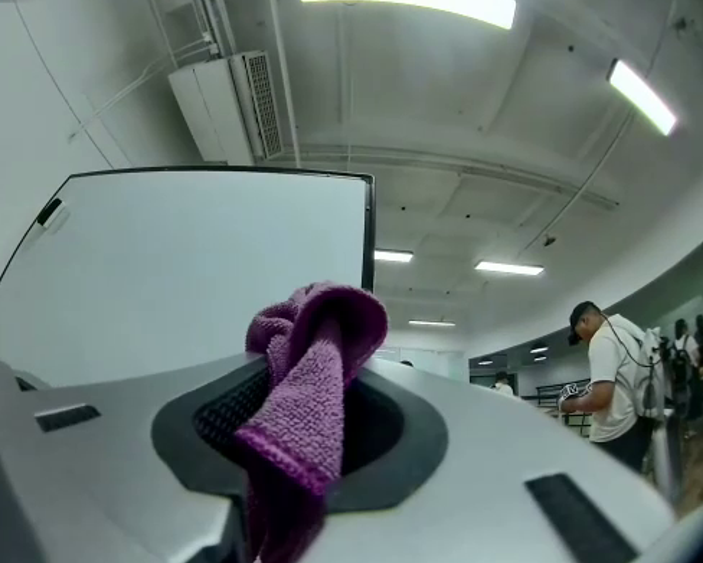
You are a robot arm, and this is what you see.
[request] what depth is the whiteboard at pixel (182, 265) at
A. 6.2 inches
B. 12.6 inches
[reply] B. 12.6 inches
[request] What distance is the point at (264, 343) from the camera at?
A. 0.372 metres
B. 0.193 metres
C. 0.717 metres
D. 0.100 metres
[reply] D. 0.100 metres
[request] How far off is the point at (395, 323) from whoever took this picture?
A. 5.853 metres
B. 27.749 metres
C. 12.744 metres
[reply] A. 5.853 metres
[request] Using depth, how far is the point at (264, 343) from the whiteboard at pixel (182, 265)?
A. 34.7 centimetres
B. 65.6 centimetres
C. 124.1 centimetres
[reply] A. 34.7 centimetres
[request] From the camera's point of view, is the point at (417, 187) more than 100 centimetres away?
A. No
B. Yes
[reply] B. Yes
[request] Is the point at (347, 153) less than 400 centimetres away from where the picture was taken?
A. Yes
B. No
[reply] A. Yes
